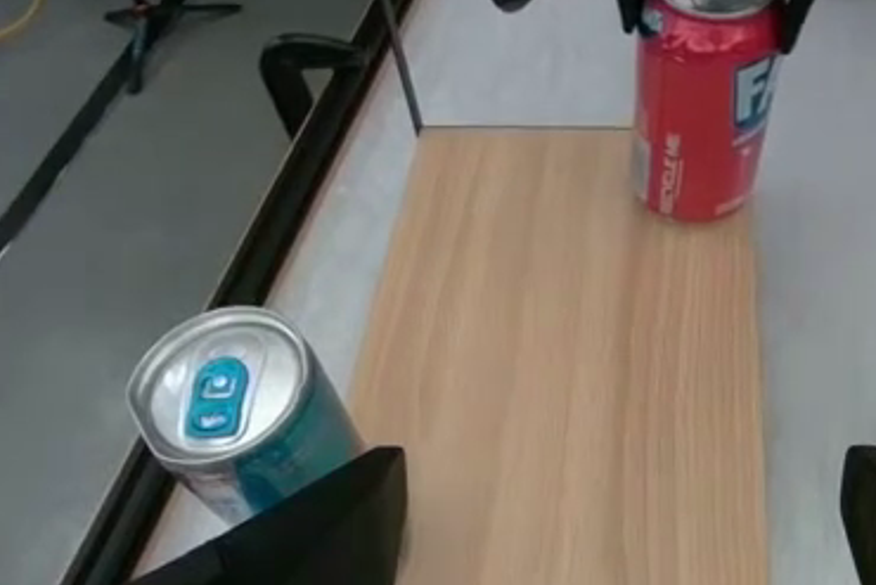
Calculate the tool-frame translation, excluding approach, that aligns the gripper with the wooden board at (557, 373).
To line the gripper up with the wooden board at (557, 373) in its own frame, it should move 0.6 centimeters left and 8.4 centimeters down.

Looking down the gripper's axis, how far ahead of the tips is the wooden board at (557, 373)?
The wooden board at (557, 373) is 24.5 centimeters ahead.

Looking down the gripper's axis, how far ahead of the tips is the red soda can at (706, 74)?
The red soda can at (706, 74) is 24.7 centimeters ahead.

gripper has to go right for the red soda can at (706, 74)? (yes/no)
Yes

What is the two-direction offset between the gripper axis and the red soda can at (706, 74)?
In the gripper's own frame, pointing the fingers straight at the red soda can at (706, 74) calls for a shift of 5.7 centimeters right and 5.2 centimeters up.

